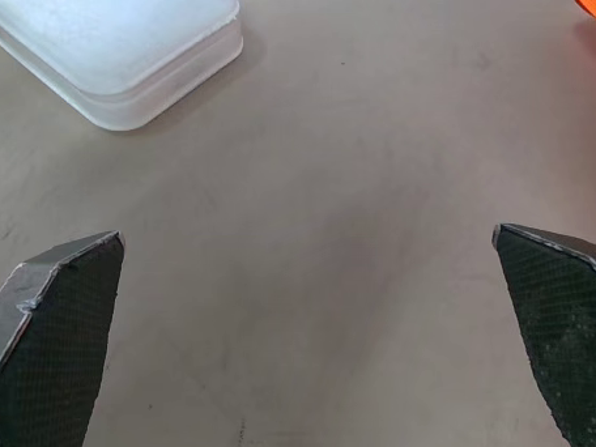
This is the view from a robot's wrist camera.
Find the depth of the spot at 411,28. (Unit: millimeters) 218
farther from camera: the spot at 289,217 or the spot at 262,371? spot at 289,217
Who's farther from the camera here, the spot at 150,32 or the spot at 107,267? spot at 150,32
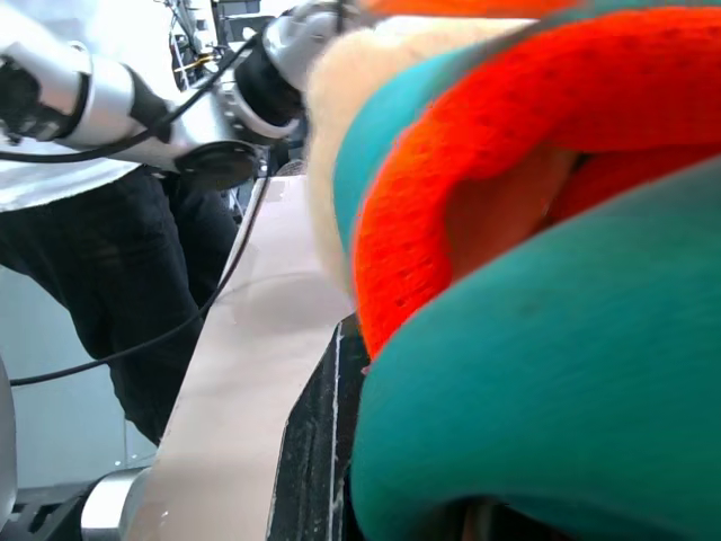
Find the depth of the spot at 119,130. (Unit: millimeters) 304
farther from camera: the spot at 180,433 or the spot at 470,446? spot at 180,433
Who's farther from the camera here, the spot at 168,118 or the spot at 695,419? spot at 168,118
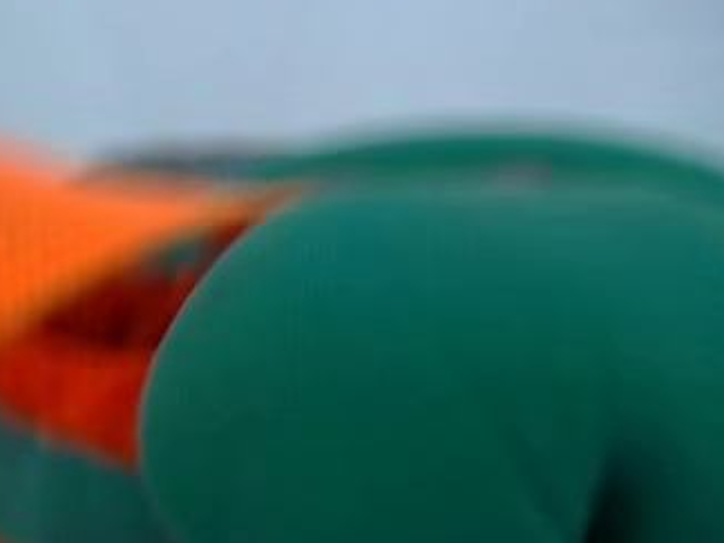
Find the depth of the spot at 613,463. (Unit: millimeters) 56
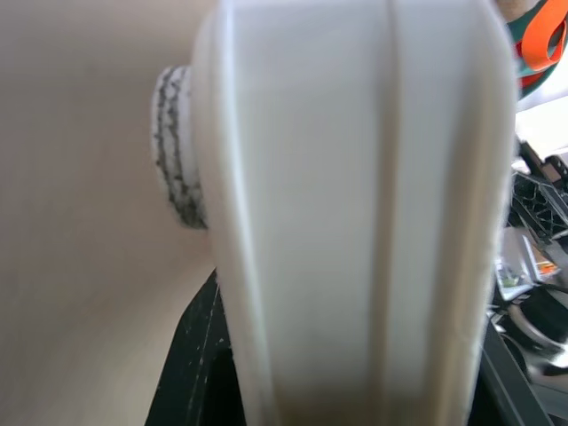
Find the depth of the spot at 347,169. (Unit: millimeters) 54
